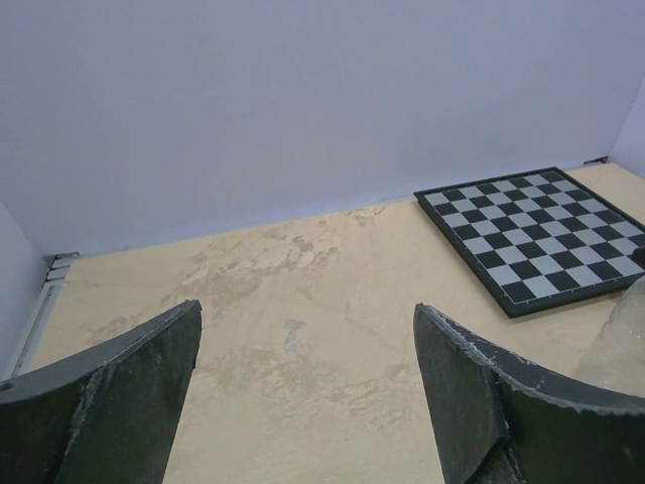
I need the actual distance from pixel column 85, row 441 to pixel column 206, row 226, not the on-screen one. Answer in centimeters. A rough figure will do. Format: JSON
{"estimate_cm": 69}

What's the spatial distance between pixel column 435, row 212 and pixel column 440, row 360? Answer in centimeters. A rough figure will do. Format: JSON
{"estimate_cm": 61}

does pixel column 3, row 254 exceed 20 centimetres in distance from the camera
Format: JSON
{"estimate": true}

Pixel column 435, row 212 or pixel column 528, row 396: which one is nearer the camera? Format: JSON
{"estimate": "pixel column 528, row 396"}

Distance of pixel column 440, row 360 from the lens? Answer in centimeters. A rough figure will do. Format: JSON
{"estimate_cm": 11}

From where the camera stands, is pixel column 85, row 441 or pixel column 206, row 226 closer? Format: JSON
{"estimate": "pixel column 85, row 441"}

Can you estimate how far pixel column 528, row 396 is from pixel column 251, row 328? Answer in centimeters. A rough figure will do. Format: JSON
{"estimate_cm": 51}

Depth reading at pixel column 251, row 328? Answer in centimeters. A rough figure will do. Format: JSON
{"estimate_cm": 54}

